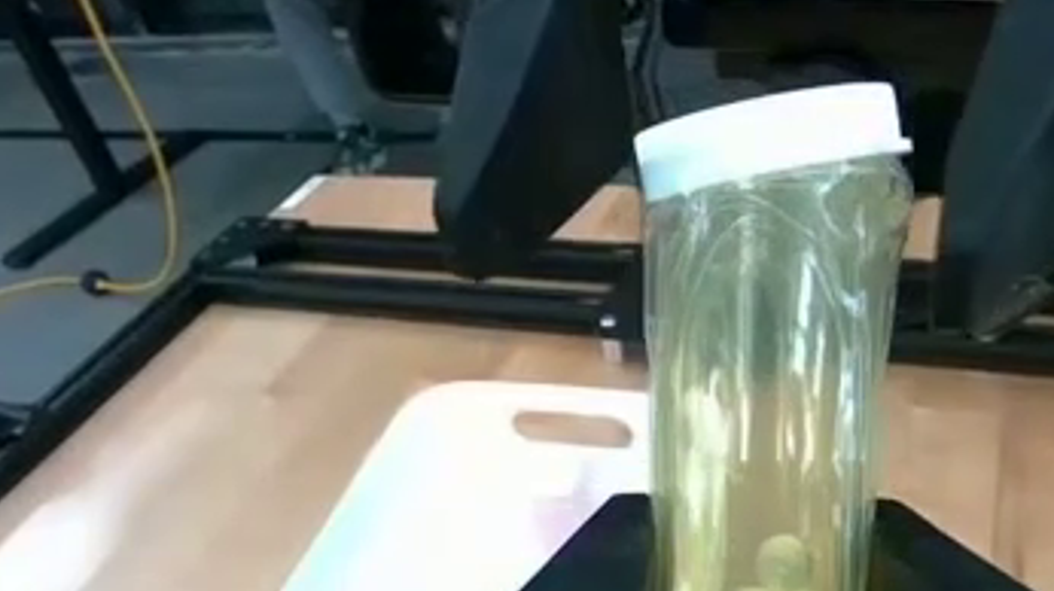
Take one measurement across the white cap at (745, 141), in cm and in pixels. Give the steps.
True size: about 2.6 cm
Endpoints: (637, 163), (897, 112)
Apparent size = sqrt((897 - 637)^2 + (163 - 112)^2) = 265 px
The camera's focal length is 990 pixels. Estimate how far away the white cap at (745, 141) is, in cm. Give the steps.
Distance from the camera = focal length * true size / apparent size = 990 * 2.6 / 265 = 9.7 cm
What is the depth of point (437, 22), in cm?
18.3
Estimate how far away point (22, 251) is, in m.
2.819
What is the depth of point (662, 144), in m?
0.097
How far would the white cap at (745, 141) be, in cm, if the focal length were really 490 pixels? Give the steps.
Distance from the camera = focal length * true size / apparent size = 490 * 2.6 / 265 = 4.8 cm
